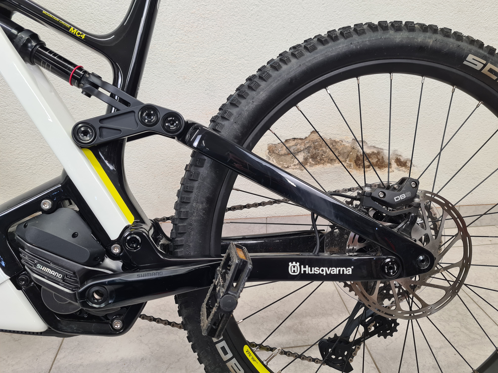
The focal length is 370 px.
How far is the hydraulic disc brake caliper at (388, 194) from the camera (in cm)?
54.4
